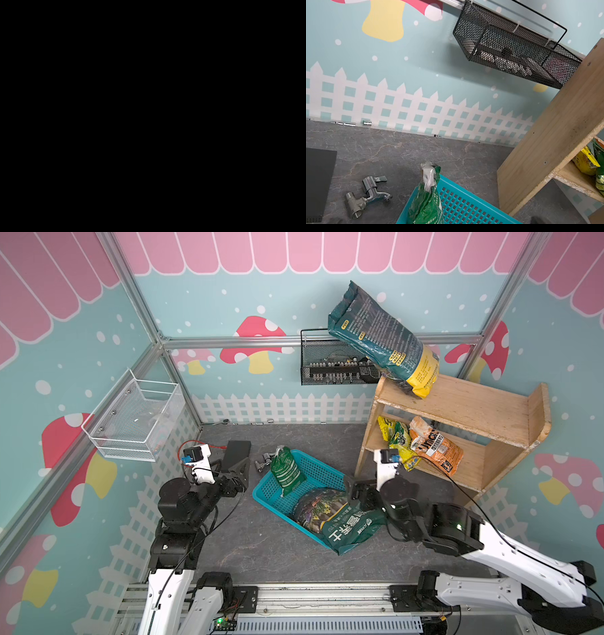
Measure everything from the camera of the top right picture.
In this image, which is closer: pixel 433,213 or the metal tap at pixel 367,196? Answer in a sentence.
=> It's pixel 433,213.
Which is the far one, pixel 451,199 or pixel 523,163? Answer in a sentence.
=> Pixel 523,163 is farther.
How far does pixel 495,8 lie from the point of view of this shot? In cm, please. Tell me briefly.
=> Looks like 58.2 centimetres.
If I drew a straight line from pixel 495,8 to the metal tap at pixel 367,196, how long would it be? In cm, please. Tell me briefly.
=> Straight line: 58.5 centimetres.
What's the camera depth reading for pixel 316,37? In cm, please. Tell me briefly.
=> Depth: 45.2 centimetres.
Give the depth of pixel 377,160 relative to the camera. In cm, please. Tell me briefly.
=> 51.5 centimetres or so.
